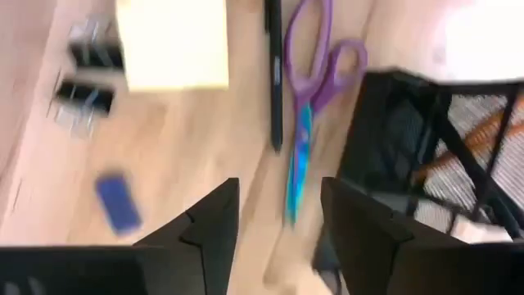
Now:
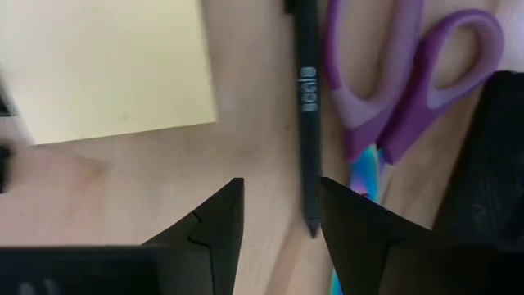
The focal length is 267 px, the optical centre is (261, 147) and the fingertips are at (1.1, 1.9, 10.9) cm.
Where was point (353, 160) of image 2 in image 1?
[298, 111]
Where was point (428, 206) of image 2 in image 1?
[338, 143]
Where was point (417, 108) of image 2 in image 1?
[328, 85]
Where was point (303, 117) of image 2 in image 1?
[274, 86]
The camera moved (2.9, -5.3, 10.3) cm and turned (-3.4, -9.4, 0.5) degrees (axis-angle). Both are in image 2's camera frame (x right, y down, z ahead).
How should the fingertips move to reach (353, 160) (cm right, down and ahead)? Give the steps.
In image 1: (298, 111)
Lens distortion: small
With the camera's turn undone = (298, 111) rotated by (3.4, 9.4, -0.5) degrees = (344, 92)
Disparity in y = 92 - 160 = -68 px
Pixels from centre = 92 - 147 = -55 px
Depth = (focal length · move down - pixels from centre · move ahead) / disparity = (267 · (-5.3) - (-55) · 10.3) / (-68) = (-1415.1 - (-566.5)) / (-68) = -848.6 / (-68) = 12.5 cm
Right of the camera = (x - centre x) · depth / focal length = (353 - 261) · 12.5 / 267 = 4.3 cm
Down from the camera = (y - centre y) · depth / focal length = (160 - 147) · 12.5 / 267 = 0.6 cm
Offset = (right, down, depth) - fingertips = (4.3, 0.6, 12.5) - (1.1, 1.9, 10.9) = (3.2, -1.3, 1.6) cm
Is that point where the fingertips would close? no
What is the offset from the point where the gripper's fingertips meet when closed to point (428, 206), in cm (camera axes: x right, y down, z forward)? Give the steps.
In image 1: (338, 143)
Lens distortion: small
With the camera's turn undone = (338, 143) rotated by (3.4, 9.4, -0.5) degrees = (388, 125)
Disparity in y = 125 - 206 = -81 px
Pixels from centre = 125 - 147 = -22 px
Depth = (focal length · move down - pixels from centre · move ahead) / disparity = (267 · (-5.3) - (-22) · 10.3) / (-81) = (-1415.1 - (-226.6)) / (-81) = -1188.5 / (-81) = 14.7 cm
Right of the camera = (x - centre x) · depth / focal length = (428 - 261) · 14.7 / 267 = 9.2 cm
Down from the camera = (y - centre y) · depth / focal length = (206 - 147) · 14.7 / 267 = 3.2 cm
Offset = (right, down, depth) - fingertips = (9.2, 3.2, 14.7) - (1.1, 1.9, 10.9) = (8.1, 1.3, 3.8) cm
Is that point where the fingertips would close? no
